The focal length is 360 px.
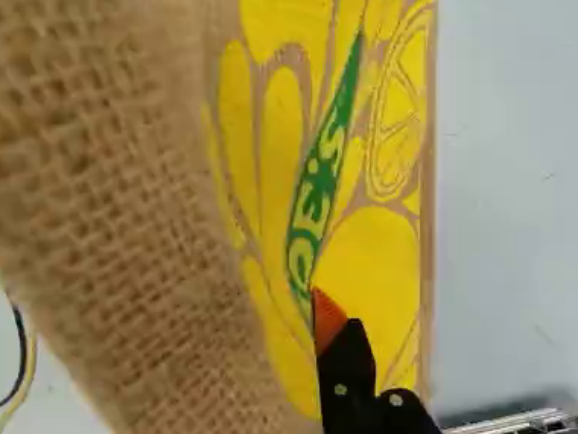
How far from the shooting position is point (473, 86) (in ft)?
1.920

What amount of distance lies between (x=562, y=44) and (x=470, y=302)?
0.442m

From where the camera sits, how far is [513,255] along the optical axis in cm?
62.0

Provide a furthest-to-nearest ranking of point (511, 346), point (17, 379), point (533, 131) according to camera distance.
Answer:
point (17, 379), point (511, 346), point (533, 131)

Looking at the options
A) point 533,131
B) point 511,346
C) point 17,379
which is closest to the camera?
point 533,131

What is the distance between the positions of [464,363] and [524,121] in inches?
17.92

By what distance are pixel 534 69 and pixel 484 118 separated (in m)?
0.098

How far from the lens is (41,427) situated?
2.999 feet

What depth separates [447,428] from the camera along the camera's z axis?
0.663 m

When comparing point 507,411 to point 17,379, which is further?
point 17,379

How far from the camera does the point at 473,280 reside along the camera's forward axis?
2.114 feet

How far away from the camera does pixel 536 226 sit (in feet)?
1.977

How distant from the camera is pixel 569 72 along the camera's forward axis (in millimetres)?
553

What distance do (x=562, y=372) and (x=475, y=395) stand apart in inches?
6.51

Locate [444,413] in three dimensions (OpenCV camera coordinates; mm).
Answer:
(325, 409, 706)

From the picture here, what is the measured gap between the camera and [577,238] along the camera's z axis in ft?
1.942

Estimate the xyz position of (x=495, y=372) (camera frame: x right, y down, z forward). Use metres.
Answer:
(0.405, 0.305, 0.666)

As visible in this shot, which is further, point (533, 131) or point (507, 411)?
point (507, 411)

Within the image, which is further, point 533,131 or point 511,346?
point 511,346

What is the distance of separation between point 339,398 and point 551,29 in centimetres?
67.0

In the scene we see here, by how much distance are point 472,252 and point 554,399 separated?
1.141 ft

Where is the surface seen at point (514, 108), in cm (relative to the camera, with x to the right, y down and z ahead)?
(36.5, -17.3, 57.8)

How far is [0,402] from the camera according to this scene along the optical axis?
3.039 ft
